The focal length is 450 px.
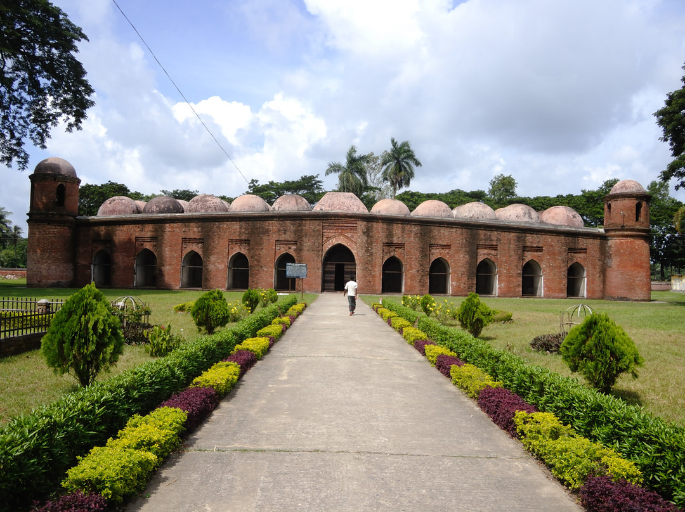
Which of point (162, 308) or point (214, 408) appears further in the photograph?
point (162, 308)

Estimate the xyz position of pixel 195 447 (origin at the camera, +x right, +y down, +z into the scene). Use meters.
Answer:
(-1.37, 1.79, 4.21)

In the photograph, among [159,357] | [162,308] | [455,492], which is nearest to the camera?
[455,492]

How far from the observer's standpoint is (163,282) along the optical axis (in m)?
24.7

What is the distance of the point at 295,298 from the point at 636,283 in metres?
19.3

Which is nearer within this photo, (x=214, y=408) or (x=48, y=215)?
(x=214, y=408)

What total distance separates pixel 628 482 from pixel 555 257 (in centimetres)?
2444

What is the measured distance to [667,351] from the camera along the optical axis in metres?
9.26

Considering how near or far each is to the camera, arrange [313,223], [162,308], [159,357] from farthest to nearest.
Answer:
[313,223]
[162,308]
[159,357]

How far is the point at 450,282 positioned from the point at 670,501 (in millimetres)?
21268

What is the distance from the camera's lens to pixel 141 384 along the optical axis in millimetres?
4766

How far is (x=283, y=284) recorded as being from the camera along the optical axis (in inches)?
1019

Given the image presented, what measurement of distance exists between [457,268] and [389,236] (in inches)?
162

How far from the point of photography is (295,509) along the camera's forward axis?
10.3ft

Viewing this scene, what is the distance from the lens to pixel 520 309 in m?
17.5

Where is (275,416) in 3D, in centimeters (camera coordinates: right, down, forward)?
(-75, 181, 509)

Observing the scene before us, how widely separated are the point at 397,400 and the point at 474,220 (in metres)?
20.1

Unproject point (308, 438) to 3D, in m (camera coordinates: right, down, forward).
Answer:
(-0.33, 1.78, 4.40)

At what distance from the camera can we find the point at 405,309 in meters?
13.5

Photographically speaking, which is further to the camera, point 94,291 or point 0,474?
point 94,291

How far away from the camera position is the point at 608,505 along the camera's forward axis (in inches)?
120

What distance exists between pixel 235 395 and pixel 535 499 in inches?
151

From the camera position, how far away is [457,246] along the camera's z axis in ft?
78.9
